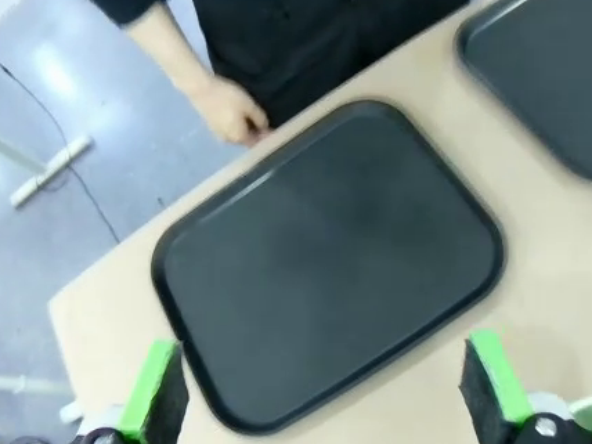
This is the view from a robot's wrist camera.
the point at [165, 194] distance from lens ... 1.73 m
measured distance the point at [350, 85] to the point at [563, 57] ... 0.25 m
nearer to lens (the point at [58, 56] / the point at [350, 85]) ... the point at [350, 85]
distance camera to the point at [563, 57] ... 0.49 m
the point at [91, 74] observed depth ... 2.10 m
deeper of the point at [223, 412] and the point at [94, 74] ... the point at [94, 74]
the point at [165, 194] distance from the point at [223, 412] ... 1.34 m
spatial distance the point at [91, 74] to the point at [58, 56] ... 0.35 m
